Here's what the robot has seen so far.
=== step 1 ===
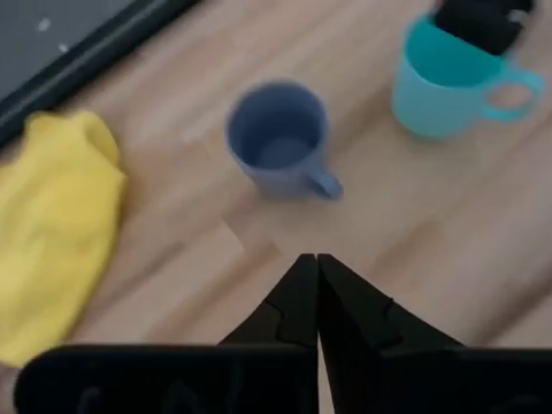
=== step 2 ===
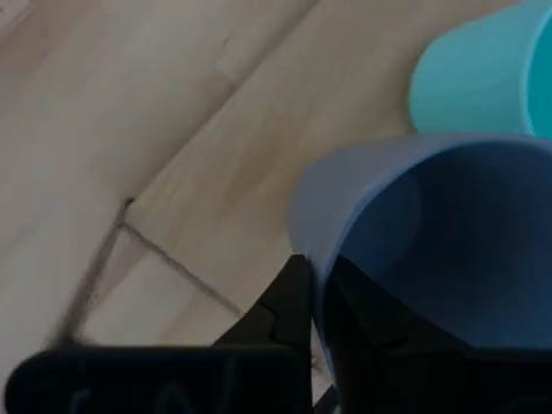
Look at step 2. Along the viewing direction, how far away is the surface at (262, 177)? about 9.2 inches
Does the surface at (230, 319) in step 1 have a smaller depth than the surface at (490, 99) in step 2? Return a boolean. false
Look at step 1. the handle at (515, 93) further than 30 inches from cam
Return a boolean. false
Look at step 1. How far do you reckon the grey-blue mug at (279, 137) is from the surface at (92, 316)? about 10.8 inches
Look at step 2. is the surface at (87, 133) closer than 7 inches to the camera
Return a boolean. false
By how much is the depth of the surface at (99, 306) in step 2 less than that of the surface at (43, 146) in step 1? 6.1 inches
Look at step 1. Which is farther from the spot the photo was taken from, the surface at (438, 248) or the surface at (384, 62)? the surface at (384, 62)
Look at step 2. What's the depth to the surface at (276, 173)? about 9.3 inches
